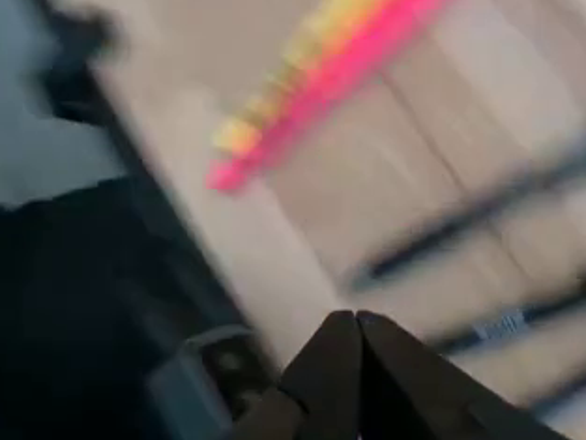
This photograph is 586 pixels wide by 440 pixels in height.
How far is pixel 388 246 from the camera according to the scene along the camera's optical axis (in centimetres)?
24.5

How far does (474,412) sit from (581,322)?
169 mm

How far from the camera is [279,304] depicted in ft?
0.869

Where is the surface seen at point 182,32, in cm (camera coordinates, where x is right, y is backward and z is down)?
(-5.2, -28.8, -8.8)

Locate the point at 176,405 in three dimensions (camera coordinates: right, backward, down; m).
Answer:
(-0.043, -0.225, 0.069)

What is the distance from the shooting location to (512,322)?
221 mm

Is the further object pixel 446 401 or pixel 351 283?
pixel 351 283

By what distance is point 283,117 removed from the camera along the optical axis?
26.1 cm

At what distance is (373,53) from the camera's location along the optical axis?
0.810ft

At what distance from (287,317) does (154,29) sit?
152 mm

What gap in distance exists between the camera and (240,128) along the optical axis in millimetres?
268

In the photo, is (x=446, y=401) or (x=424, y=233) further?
(x=424, y=233)

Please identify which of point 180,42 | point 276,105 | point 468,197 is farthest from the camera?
point 180,42

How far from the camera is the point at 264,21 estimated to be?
0.269 meters

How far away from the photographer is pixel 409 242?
23.8 centimetres

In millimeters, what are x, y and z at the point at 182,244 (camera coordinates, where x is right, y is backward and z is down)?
(-52, -285, 11)

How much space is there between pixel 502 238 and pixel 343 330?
14.9cm

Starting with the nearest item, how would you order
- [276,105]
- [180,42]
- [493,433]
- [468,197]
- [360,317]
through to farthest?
[493,433] < [360,317] < [468,197] < [276,105] < [180,42]

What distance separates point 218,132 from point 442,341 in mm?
135

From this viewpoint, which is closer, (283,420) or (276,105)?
(283,420)

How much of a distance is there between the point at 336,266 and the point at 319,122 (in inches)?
2.41

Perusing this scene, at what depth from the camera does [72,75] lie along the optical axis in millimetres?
313

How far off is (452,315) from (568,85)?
0.309ft
